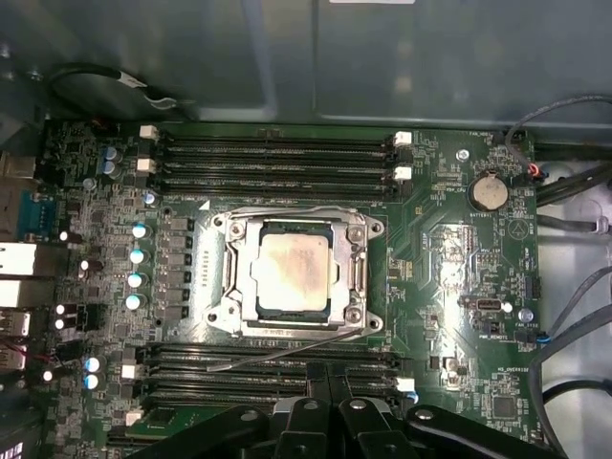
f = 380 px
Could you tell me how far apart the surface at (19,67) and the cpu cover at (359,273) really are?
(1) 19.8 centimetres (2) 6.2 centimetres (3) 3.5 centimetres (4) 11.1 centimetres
(1)
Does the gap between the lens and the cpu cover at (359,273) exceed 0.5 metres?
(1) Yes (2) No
(2)
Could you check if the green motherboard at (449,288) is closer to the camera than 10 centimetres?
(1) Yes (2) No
(2)
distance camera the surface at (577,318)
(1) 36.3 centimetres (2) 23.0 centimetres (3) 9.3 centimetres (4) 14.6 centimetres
(2)
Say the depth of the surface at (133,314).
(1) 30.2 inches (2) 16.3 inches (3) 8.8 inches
(3)
